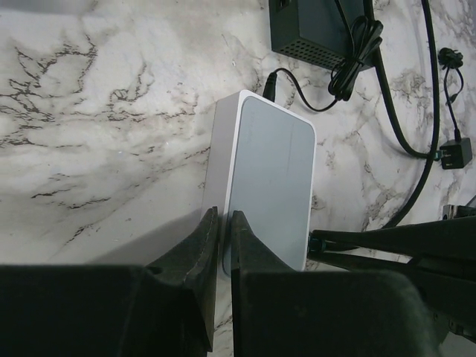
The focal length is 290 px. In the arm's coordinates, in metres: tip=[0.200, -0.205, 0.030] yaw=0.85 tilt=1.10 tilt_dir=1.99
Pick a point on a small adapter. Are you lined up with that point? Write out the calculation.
Small adapter: at (455, 152)
Where the gripper would land if lowered straight down: (204, 217)
Offset right in the image ≈ 0.397 m
Offset up in the image ≈ 0.077 m
Image right, in the arm's axes = (cos(yaw), sin(yaw)) = (cos(0.85), sin(0.85)) = (0.660, 0.751)
Image up, in the arm's axes = (-sin(yaw), cos(yaw)) = (-0.751, 0.660)
Move = offset right × image right + offset up × image up = 0.397 × (0.660, 0.751) + 0.077 × (-0.751, 0.660) = (0.204, 0.349) m
Target = tip + move = (0.200, -0.205) + (0.204, 0.349) = (0.404, 0.144) m
Length of the move = √(0.204² + 0.349²) = 0.404 m
Lined up (within 0.02 m)? 0.404 ≥ 0.02, so no
